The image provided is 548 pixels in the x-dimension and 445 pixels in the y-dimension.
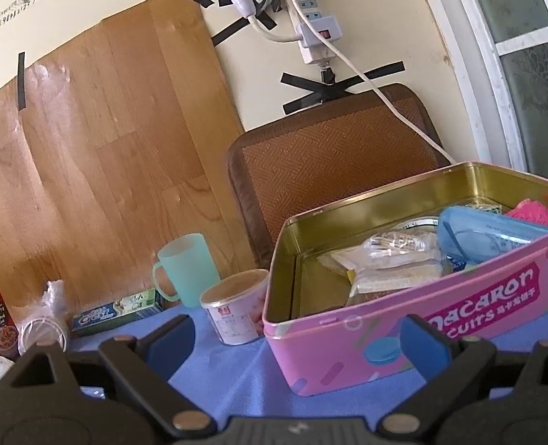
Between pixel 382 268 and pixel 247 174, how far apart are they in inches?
12.42

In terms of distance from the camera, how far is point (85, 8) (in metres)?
0.504

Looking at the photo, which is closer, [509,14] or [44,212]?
[509,14]

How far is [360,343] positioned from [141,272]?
0.489 m

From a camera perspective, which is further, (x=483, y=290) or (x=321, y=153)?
(x=321, y=153)

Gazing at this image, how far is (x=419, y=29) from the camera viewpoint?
20.82 inches

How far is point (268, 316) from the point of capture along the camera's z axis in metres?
0.248

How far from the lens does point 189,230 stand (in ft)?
1.950

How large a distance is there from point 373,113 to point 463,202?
0.197 metres

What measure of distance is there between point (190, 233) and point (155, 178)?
0.387ft

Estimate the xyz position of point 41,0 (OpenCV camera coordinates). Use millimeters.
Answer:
(-474, -449, 492)

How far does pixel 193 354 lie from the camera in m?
0.353

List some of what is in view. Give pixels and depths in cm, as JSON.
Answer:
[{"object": "blue case", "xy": [492, 233], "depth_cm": 25.6}]

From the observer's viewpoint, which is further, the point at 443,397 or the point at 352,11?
the point at 352,11

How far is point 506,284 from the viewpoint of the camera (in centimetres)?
19.5

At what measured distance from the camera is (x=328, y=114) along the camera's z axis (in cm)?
53.7

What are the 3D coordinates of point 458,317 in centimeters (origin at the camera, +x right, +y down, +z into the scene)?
(12.1, 6.3, 20.6)

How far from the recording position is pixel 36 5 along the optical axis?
1.620 ft
